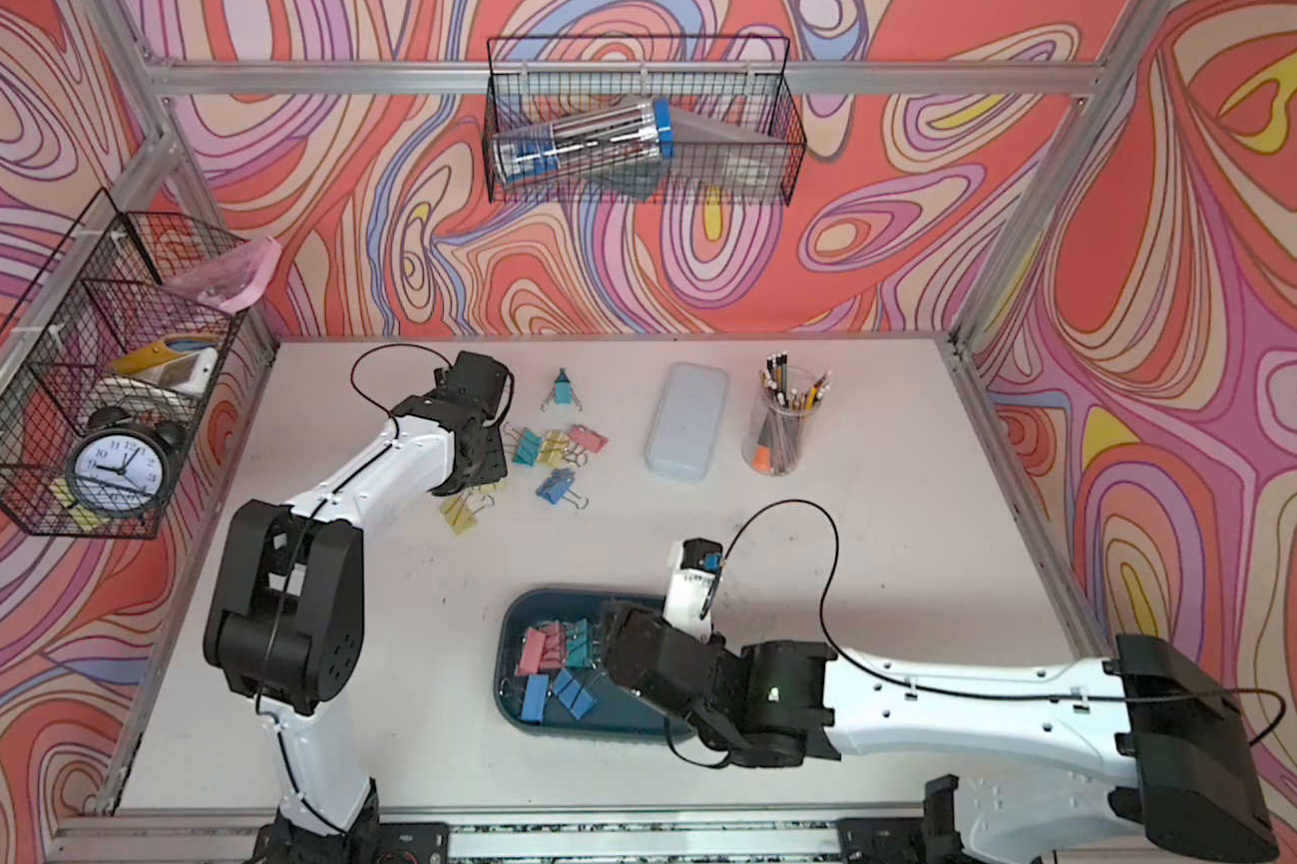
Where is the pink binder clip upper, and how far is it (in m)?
(592, 442), 1.079 m
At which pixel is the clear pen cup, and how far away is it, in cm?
(785, 400), 93.3 cm
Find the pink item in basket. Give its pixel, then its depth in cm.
(231, 279), 78.6 cm
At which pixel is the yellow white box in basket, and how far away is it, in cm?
(188, 365), 74.8 cm
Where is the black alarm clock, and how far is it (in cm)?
(119, 469), 68.6 cm
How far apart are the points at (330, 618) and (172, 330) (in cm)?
48.7
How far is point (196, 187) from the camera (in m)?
1.006
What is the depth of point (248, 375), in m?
1.219
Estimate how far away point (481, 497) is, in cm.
103.3
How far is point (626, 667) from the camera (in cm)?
57.0
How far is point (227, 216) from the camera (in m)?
1.066
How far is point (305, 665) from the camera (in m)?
0.493
